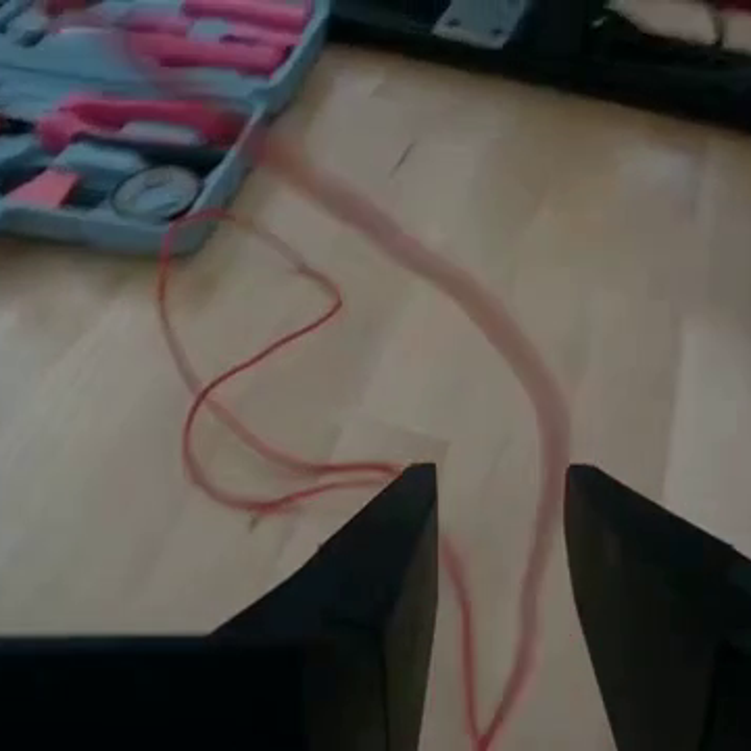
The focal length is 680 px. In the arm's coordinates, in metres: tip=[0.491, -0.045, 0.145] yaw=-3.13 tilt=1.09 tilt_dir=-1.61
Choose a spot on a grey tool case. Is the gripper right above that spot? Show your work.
Grey tool case: pixel (147, 176)
Going straight down, the gripper lands at: (432, 735)
Error right in the image ≈ -0.151 m
Error up in the image ≈ 0.249 m
Image right, in the arm's axes = (cos(yaw), sin(yaw)) = (cos(-3.13), sin(-3.13)) = (-1.000, -0.012)
Image up, in the arm's axes = (-sin(yaw), cos(yaw)) = (0.012, -1.000)
Move = error right × image right + error up × image up = -0.151 × (-1.000, -0.012) + 0.249 × (0.012, -1.000) = (0.154, -0.247) m
Target = tip + move = (0.491, -0.045) + (0.154, -0.247) = (0.645, -0.292) m
Distance to move = √(0.154² + (-0.247)²) = 0.291 m
Lined up (within 0.02 m)? 0.291 ≥ 0.02, so no
